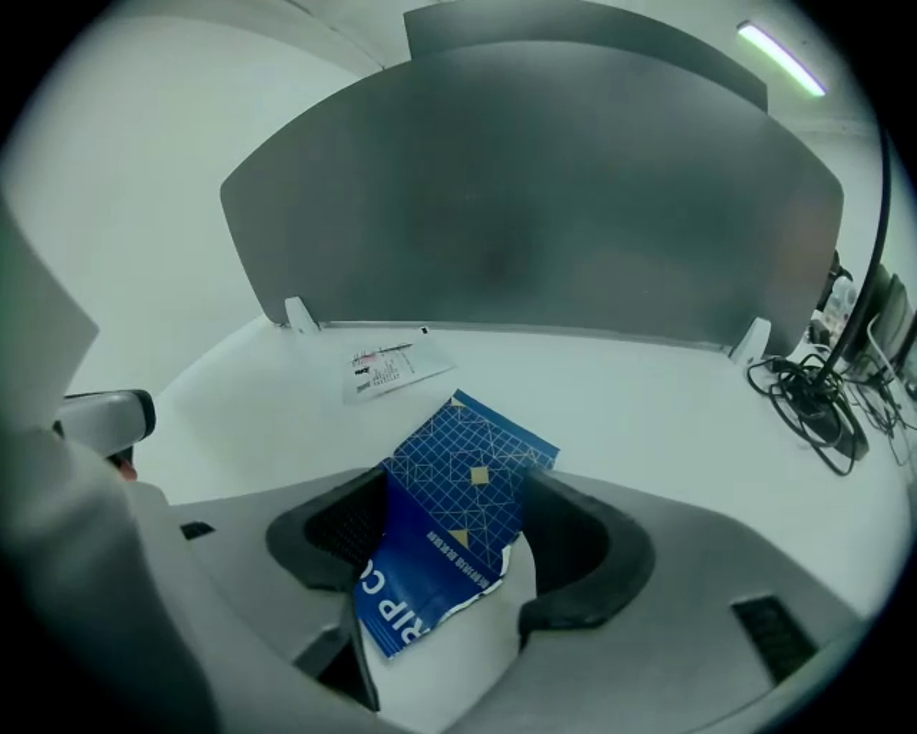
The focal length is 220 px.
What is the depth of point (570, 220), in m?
0.134
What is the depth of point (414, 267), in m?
0.190
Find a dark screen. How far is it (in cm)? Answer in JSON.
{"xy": [545, 187], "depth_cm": 12.4}
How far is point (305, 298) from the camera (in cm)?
24.6
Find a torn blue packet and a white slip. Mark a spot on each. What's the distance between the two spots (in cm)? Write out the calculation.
Torn blue packet: at (467, 465), depth: about 10.5 cm
White slip: at (384, 370), depth: about 18.4 cm
Difference in the image plane: about 8.3 cm
Depth difference = 18.4 - 10.5 = 7.9 cm
Straight-line distance = sqrt(difference in the image plane^2 + depth difference^2) = sqrt(8.3^2 + 7.9^2) = 11.5 cm
